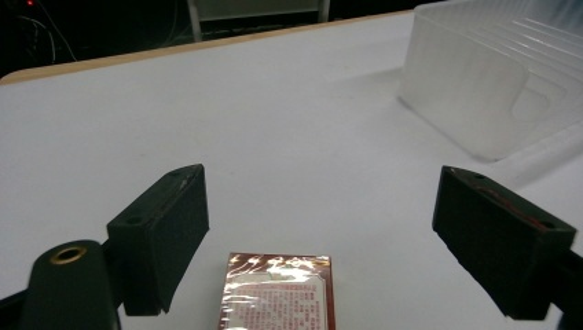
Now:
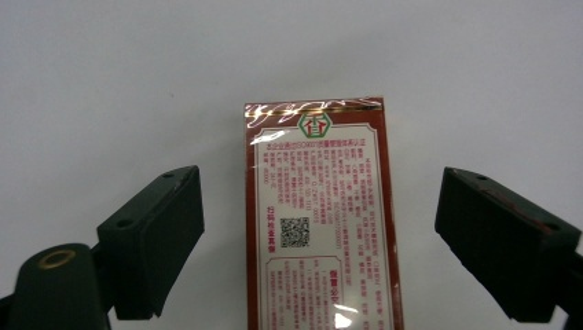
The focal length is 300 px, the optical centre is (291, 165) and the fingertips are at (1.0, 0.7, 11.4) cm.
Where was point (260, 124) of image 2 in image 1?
[238, 267]
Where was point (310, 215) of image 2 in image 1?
out of view
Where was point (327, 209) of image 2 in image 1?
out of view
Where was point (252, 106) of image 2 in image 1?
[235, 254]
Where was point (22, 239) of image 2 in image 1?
out of view
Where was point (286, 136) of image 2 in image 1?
[257, 279]
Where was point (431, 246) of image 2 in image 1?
out of view
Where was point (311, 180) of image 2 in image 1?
[272, 315]
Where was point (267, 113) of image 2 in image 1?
[245, 259]
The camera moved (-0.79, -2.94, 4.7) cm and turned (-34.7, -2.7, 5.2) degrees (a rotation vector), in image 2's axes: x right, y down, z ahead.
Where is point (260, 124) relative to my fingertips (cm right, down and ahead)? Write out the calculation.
In image 1: (238, 267)
Lens distortion: small
Without the rotation = (238, 267) rotated by (34.7, 2.7, -5.2) degrees = (255, 83)
Parallax in y = 83 - 124 = -41 px
Pixels from centre = 83 - 165 = -82 px
Depth = (focal length · move down - pixels from centre · move ahead) / parallax = (300 · (-2.94) - (-82) · 4.7) / (-41) = (-882 - (-385.4)) / (-41) = -496.6 / (-41) = 12.1 cm
Right of the camera = (x - centre x) · depth / focal length = (260 - 291) · 12.1 / 300 = -1.3 cm
Down from the camera = (y - centre y) · depth / focal length = (124 - 165) · 12.1 / 300 = -1.7 cm
From the fingertips = (right, down, depth) - fingertips = (-1.3, -1.7, 12.1) - (1.0, 0.7, 11.4) = (-2.3, -2.4, 0.7) cm
Would the fingertips close on that exact spot? no
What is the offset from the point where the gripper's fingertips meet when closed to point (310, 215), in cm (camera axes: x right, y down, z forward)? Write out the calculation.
In image 1: out of view, so can't triangulate
Estimated depth ≈ 12.0 cm
Right of the camera = (x - centre x) · depth / focal length = (310 - 291) · 12.0 / 300 = 0.8 cm
Down from the camera = (y - centre y) · depth / focal length = (215 - 165) · 12.0 / 300 = 2.0 cm
From the fingertips = (right, down, depth) - fingertips = (0.8, 2.0, 12.0) - (1.0, 0.7, 11.4) = (-0.2, 1.3, 0.6) cm
Would the fingertips close on that exact spot? maybe
